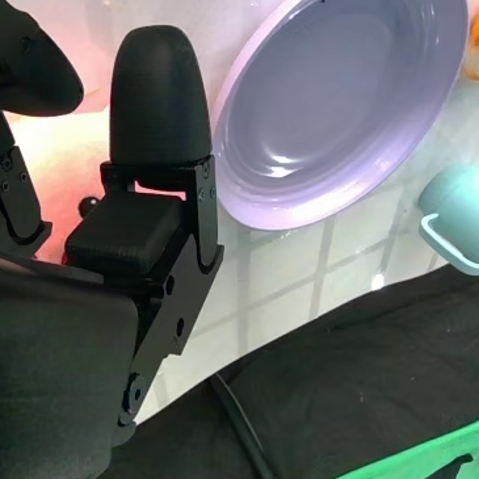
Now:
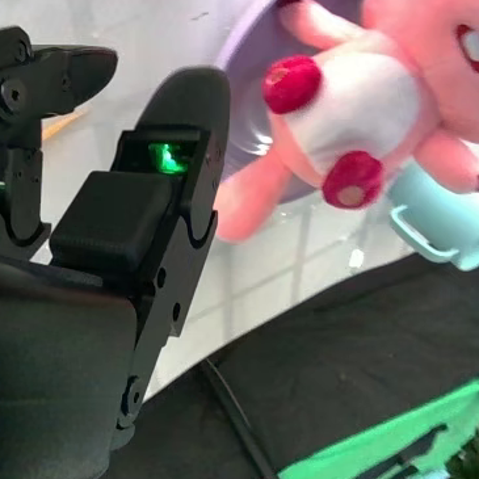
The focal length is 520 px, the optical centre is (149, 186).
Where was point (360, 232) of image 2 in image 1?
[386, 243]
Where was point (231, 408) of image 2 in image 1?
[243, 428]
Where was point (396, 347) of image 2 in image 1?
[419, 369]
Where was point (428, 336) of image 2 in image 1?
[453, 359]
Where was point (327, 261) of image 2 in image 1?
[350, 273]
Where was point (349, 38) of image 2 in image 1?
moved
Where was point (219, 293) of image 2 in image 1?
[234, 302]
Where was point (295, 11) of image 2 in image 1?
moved
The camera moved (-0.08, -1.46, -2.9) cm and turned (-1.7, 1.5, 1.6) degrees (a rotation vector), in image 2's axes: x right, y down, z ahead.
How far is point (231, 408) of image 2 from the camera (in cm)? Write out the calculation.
In image 1: (243, 428)
Lens distortion: small
Corrected for the turn = (243, 428) rotated by (1.7, -1.5, -1.6) degrees = (234, 406)
Disparity in x = 234 − 231 = 3 px, too small to triangulate
Estimated depth ≈ 84.0 cm
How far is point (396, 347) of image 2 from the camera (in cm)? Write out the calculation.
In image 1: (419, 369)
Lens distortion: small
Corrected for the turn = (419, 369) rotated by (1.7, -1.5, -1.6) degrees = (404, 342)
Disparity in x = 404 − 396 = 8 px, too small to triangulate
Estimated depth ≈ 90.8 cm
